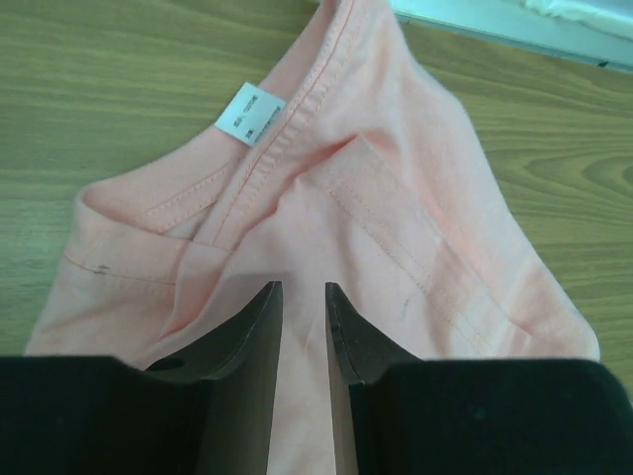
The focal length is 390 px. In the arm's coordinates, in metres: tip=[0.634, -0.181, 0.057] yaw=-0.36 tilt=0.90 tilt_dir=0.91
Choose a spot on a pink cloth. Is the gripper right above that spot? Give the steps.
Pink cloth: pixel (366, 192)
Where the gripper would land: (289, 285)
Error right in the image ≈ 0.033 m
Error up in the image ≈ 0.040 m
Image right, in the arm's axes = (cos(yaw), sin(yaw)) = (cos(-0.36), sin(-0.36)) = (0.936, -0.352)
Image up, in the arm's axes = (-sin(yaw), cos(yaw)) = (0.352, 0.936)
Move = error right × image right + error up × image up = 0.033 × (0.936, -0.352) + 0.040 × (0.352, 0.936) = (0.045, 0.026) m
Target = tip + move = (0.634, -0.181) + (0.045, 0.026) = (0.679, -0.155) m
Distance to move = √(0.045² + 0.026²) = 0.052 m
Lined up (within 0.02 m)? 0.052 ≥ 0.02, so no
